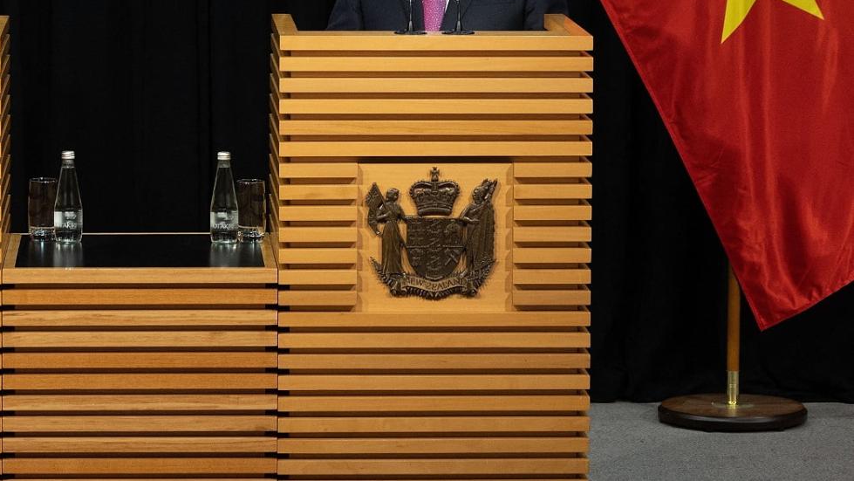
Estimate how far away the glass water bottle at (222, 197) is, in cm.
803.9
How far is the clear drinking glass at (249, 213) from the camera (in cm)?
805.5
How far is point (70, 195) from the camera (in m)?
8.016
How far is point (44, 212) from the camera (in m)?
7.992
